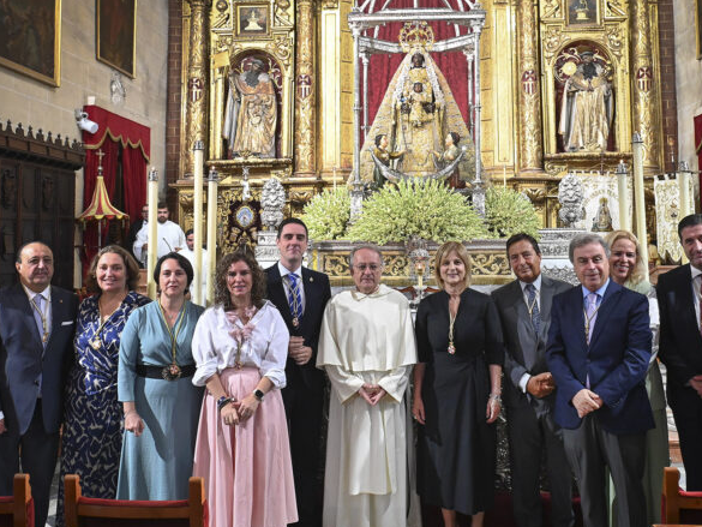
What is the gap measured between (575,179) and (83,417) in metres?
4.47

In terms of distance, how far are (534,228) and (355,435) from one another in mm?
3288

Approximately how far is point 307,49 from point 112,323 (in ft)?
28.8

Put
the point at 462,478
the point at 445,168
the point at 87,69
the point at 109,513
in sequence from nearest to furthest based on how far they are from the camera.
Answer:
1. the point at 109,513
2. the point at 462,478
3. the point at 445,168
4. the point at 87,69

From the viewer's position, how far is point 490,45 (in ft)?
36.3

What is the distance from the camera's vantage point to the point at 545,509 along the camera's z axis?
350cm

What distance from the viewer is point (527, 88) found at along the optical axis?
35.4ft

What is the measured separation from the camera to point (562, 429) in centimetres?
301

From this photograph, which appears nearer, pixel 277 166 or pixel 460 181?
pixel 460 181

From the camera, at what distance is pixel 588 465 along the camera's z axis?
283cm

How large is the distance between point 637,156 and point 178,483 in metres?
3.62

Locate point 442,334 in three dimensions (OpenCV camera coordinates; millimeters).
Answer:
(455, 352, 3327)

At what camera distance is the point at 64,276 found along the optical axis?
27.9 ft

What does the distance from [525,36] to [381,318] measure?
8918 mm

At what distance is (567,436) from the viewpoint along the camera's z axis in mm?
2927

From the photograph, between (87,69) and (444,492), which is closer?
(444,492)

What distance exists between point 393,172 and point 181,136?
6014 mm

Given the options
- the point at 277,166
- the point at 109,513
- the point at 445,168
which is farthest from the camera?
the point at 277,166

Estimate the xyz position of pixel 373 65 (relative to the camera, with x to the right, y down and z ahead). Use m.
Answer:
(0.40, -3.43, 11.55)

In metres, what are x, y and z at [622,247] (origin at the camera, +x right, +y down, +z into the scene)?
(1.33, -0.08, 3.24)

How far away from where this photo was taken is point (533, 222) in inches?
241

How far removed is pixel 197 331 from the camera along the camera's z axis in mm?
3037
